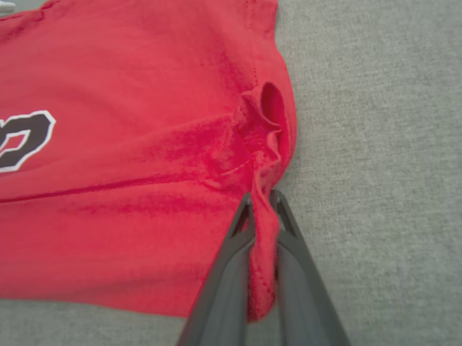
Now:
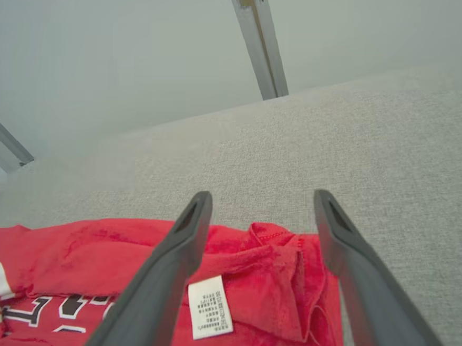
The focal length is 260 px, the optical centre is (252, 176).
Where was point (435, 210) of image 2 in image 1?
[420, 13]
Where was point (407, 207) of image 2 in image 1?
[385, 12]
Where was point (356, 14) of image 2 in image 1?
out of view
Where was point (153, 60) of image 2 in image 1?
out of view
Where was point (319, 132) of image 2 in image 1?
out of view
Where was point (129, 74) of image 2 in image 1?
out of view
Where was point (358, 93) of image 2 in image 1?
out of view
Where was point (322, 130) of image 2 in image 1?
out of view
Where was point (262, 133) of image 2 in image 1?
out of view
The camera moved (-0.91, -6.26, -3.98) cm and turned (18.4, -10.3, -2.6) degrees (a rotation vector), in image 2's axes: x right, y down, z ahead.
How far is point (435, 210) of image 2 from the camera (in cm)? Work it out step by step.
Same point in image 1: (420, 13)
Lens distortion: too large to triangulate
Depth by eye ≈ 17.7 cm
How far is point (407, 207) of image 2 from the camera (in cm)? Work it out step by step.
Same point in image 1: (385, 12)
Lens distortion: small
Without the rotation = (385, 12) rotated by (-18.4, 10.3, 2.6) degrees = (432, 108)
Parallax in y = 108 - 207 = -99 px
Pixels from centre = 108 - 176 = -68 px
Depth = (focal length · move down - pixels from centre · move ahead) / parallax = (260 · (-6.26) - (-68) · (-3.98)) / (-99) = (-1627.6 - 270.64) / (-99) = -1898.24 / (-99) = 19.2 cm
